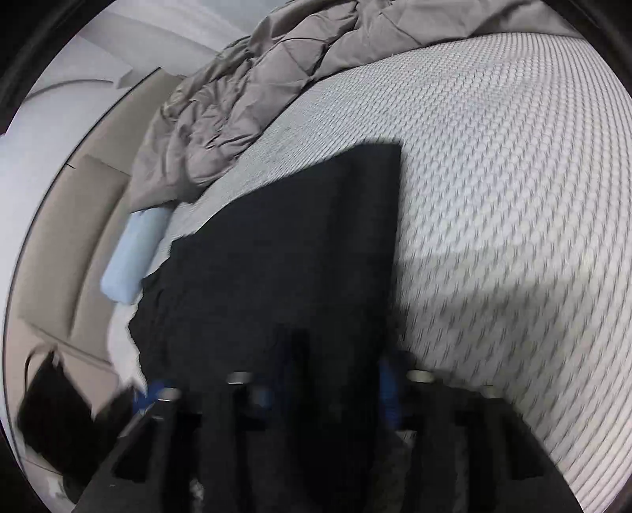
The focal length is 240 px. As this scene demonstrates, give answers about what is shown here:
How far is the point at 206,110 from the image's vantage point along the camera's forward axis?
536 millimetres

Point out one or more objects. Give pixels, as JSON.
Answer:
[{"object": "white mesh-patterned bed", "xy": [513, 197]}]

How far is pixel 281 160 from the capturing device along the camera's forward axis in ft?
1.006

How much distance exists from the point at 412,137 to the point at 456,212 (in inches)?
3.44

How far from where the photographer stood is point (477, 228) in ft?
0.347

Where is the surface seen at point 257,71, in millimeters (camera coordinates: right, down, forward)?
(-154, -461, 408)

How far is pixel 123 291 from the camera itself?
0.585 m

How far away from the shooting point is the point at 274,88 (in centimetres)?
40.4

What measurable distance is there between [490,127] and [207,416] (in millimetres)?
220

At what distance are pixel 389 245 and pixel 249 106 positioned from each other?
0.498m

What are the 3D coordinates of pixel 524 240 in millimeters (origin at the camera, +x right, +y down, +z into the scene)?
(96, -14, 86)

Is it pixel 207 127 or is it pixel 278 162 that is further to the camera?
pixel 207 127

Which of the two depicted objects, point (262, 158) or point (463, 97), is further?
point (262, 158)

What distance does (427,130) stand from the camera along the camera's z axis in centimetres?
15.7

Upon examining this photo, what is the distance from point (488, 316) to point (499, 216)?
0.175 feet

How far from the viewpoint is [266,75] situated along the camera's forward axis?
1.304 feet

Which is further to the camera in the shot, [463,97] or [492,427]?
[463,97]

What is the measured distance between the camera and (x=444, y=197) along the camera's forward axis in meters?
0.126
